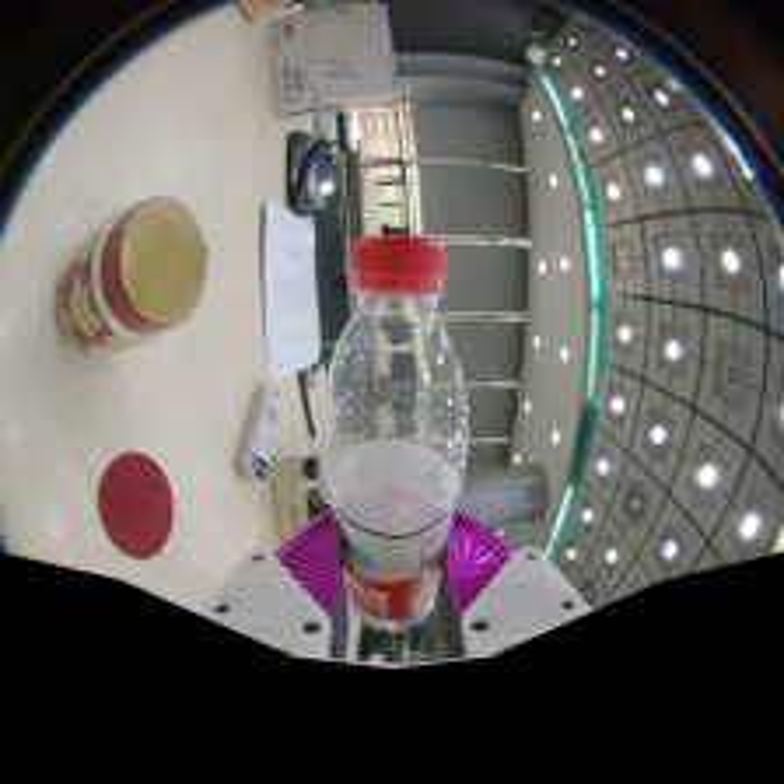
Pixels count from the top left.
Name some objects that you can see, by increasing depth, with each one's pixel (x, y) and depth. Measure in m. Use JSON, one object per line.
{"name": "white remote control", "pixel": [257, 442], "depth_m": 0.352}
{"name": "white paper sheet", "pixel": [288, 267], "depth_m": 0.481}

